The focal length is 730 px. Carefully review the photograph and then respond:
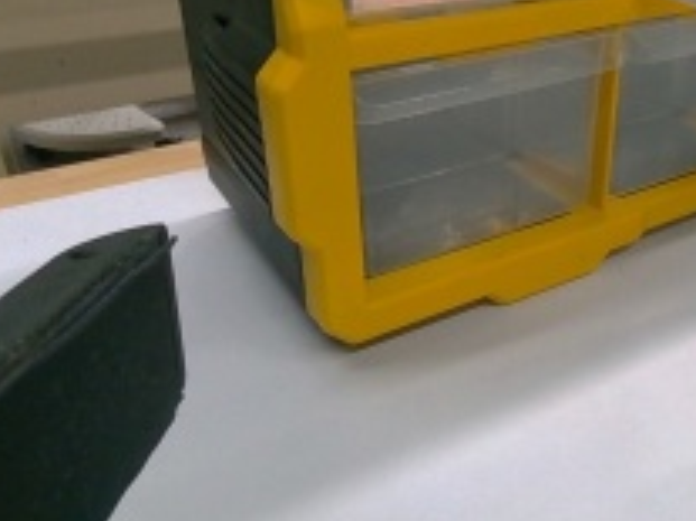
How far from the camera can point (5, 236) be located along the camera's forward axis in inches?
14.87

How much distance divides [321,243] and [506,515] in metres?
0.102

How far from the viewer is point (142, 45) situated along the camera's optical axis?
139.9 centimetres

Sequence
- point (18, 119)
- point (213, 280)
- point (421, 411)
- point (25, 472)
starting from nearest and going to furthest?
point (25, 472) → point (421, 411) → point (213, 280) → point (18, 119)

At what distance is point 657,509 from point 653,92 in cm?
18.0

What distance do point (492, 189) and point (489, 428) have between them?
9.5cm

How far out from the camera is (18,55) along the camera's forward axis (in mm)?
1317

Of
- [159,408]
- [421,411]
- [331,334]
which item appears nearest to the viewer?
[159,408]

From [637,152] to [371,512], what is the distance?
198mm

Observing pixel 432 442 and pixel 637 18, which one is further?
pixel 637 18

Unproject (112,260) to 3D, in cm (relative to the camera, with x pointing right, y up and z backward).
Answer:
(-2.6, 0.0, -8.6)

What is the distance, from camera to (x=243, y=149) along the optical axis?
29.2cm

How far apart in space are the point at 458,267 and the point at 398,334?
0.035 meters

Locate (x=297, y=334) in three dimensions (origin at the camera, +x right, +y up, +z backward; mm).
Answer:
(-18, -28, -293)

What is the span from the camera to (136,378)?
87 millimetres

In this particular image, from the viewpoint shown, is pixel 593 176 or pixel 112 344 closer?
pixel 112 344

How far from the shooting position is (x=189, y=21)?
1.051 ft

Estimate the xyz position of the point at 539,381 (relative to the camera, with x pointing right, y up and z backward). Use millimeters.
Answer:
(69, -43, -257)

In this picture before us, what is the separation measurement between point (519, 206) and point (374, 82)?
0.319 ft

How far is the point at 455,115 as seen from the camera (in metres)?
0.262

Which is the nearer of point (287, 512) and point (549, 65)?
point (287, 512)

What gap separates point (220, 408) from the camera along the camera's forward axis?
0.856 feet

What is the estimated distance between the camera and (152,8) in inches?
54.09
